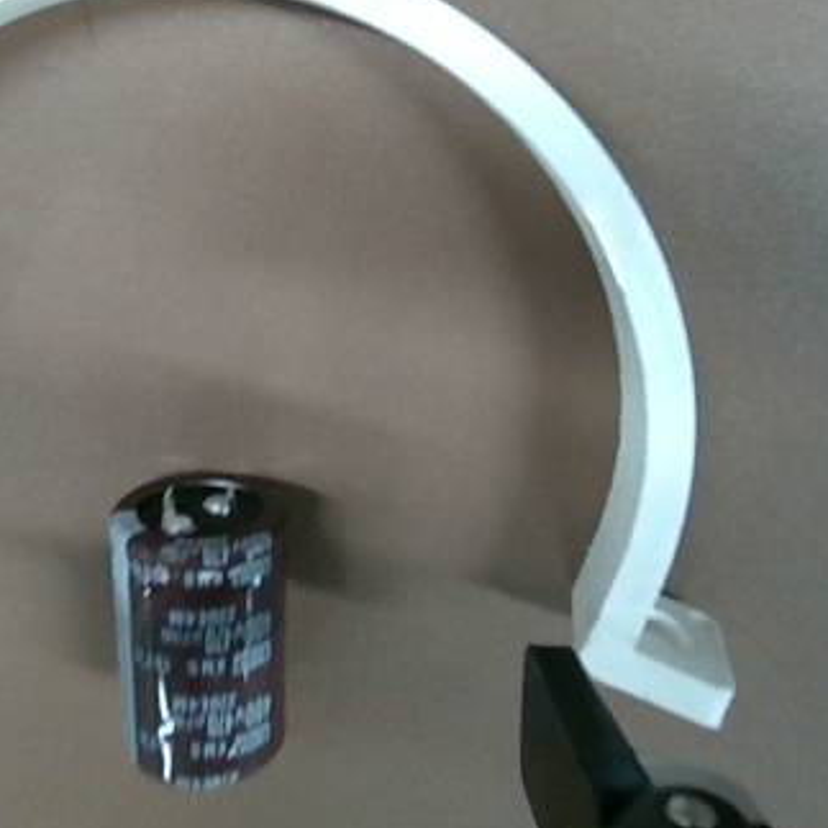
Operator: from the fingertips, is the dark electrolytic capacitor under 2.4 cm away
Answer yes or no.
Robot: yes
